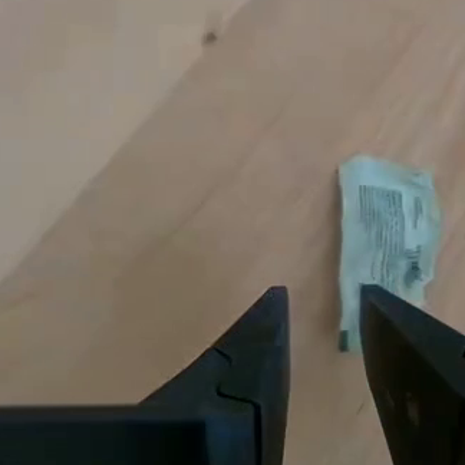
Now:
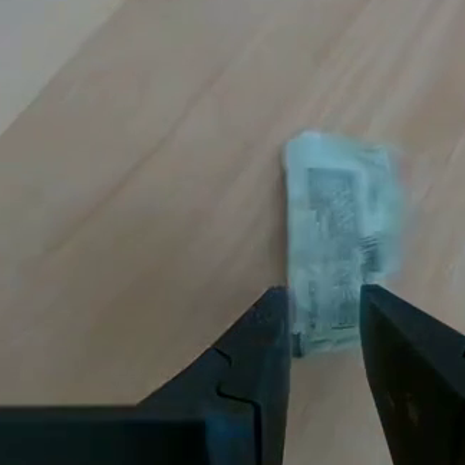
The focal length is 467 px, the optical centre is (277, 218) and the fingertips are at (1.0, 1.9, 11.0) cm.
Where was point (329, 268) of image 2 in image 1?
[376, 275]
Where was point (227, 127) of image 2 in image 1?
[291, 153]
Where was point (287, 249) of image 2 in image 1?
[341, 259]
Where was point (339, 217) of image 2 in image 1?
[385, 230]
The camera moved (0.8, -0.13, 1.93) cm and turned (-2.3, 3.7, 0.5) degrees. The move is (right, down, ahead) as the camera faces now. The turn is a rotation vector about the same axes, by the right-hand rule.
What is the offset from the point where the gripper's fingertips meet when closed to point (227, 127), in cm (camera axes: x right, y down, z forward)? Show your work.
Match in image 1: (291, 153)
Lens distortion: small
Corrected for the turn = (291, 153) rotated by (2.3, -3.7, -0.5) degrees = (260, 134)
Parallax in x = 260 - 227 = 33 px
Pixels from centre = 260 - 277 = -17 px
Depth = (focal length * move right - pixels from centre * move ahead) / parallax = (467 * 0.8 - (-17) * 1.93) / 33 = (373.6 - (-32.81)) / 33 = 406.41 / 33 = 12.3 cm
Right of the camera = (x - centre x) * depth / focal length = (227 - 277) * 12.3 / 467 = -1.3 cm
Down from the camera = (y - centre y) * depth / focal length = (127 - 218) * 12.3 / 467 = -2.4 cm
Offset = (right, down, depth) - fingertips = (-1.3, -2.4, 12.3) - (1.0, 1.9, 11.0) = (-2.3, -4.3, 1.3) cm
Between the fingers? no
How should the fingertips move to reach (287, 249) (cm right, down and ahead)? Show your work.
Match in image 1: (341, 259)
Lens distortion: small
Corrected for the turn = (341, 259) rotated by (2.3, -3.7, -0.5) degrees = (311, 240)
Parallax in x = 311 - 287 = 24 px
Pixels from centre = 311 - 277 = 34 px
Depth = (focal length * move right - pixels from centre * move ahead) / parallax = (467 * 0.8 - 34 * 1.93) / 24 = (373.6 - 65.62) / 24 = 307.98 / 24 = 12.8 cm
Right of the camera = (x - centre x) * depth / focal length = (287 - 277) * 12.8 / 467 = 0.3 cm
Down from the camera = (y - centre y) * depth / focal length = (249 - 218) * 12.8 / 467 = 0.8 cm
Offset = (right, down, depth) - fingertips = (0.3, 0.8, 12.8) - (1.0, 1.9, 11.0) = (-0.7, -1.1, 1.8) cm
Between the fingers? no
